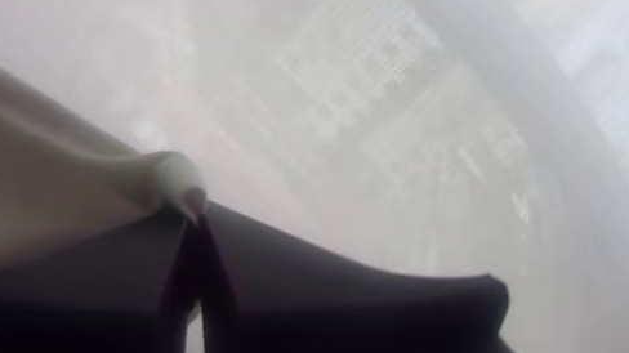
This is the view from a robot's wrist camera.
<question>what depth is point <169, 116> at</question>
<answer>approximately 31.1 cm</answer>
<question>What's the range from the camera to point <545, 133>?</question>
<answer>approximately 31.6 cm</answer>
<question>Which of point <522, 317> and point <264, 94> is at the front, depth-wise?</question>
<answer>point <264, 94></answer>
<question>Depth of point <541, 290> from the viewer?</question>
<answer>approximately 36.8 cm</answer>
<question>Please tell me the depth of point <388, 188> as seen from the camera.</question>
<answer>approximately 35.5 cm</answer>
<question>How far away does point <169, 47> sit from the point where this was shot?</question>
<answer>approximately 31.1 cm</answer>
